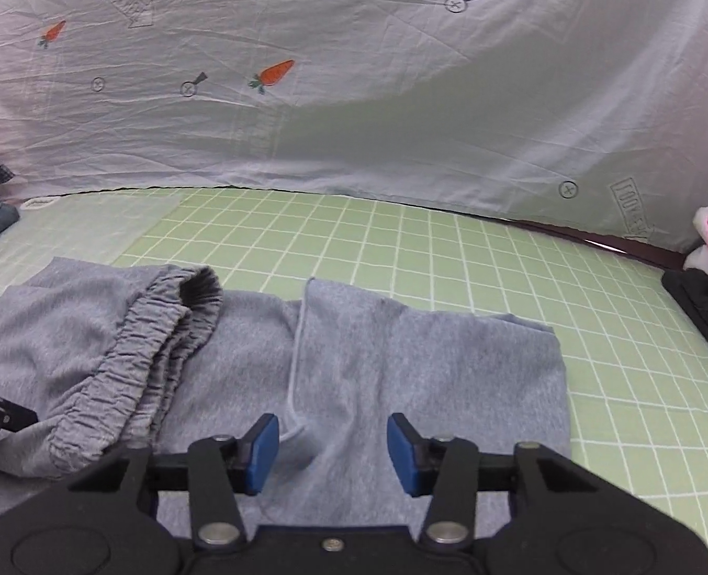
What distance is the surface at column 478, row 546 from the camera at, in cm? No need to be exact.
I'd estimate 5 centimeters.
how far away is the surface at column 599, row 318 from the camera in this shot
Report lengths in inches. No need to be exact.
14 inches from the camera.
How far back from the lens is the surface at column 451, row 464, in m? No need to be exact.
It's about 0.08 meters away.
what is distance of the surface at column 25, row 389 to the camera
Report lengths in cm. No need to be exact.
The surface at column 25, row 389 sits about 19 centimeters away.
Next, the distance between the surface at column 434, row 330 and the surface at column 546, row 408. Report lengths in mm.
approx 96 millimeters
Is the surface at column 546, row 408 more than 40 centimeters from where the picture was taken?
No
